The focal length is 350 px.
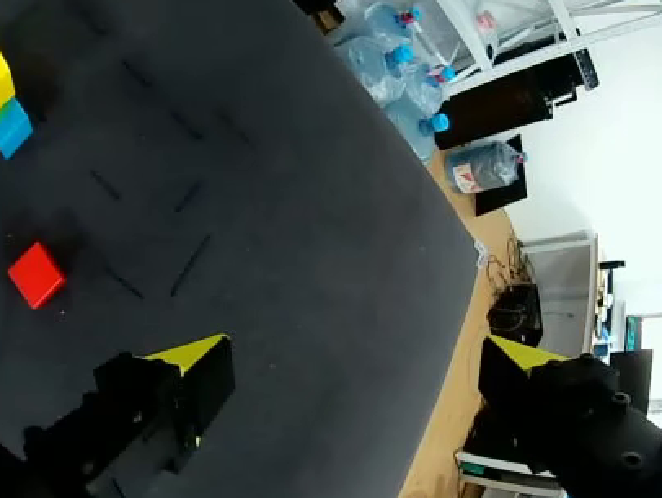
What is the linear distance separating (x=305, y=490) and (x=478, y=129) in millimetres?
1735

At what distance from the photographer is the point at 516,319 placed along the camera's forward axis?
1.770m

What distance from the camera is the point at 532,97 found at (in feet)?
4.225

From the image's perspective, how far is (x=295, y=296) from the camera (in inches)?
12.45

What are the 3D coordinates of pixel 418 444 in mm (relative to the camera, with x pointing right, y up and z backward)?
(110, -269, -404)

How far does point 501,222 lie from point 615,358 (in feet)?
4.165

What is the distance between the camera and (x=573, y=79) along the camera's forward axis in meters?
1.238

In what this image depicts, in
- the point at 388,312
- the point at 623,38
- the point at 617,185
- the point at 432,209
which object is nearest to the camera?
the point at 388,312

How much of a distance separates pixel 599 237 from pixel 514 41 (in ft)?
4.934

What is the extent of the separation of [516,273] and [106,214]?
256.9cm

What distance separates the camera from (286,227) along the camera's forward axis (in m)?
0.316

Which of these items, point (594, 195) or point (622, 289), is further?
point (622, 289)

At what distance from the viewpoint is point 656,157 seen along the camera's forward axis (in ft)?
4.158

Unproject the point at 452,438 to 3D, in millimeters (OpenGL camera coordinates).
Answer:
(609, -1025, -1555)

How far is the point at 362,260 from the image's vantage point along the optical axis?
37.4 cm

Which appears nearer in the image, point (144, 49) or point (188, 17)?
point (144, 49)

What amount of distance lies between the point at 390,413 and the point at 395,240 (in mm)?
212

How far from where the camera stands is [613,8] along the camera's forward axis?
0.822 m

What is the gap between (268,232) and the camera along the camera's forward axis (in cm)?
30.4

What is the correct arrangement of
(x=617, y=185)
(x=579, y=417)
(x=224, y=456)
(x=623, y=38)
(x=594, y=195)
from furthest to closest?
(x=594, y=195)
(x=617, y=185)
(x=623, y=38)
(x=224, y=456)
(x=579, y=417)

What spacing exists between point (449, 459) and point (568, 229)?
5.656 ft

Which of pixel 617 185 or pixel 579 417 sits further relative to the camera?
pixel 617 185

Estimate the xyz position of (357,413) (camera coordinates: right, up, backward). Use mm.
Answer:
(25, -181, -347)
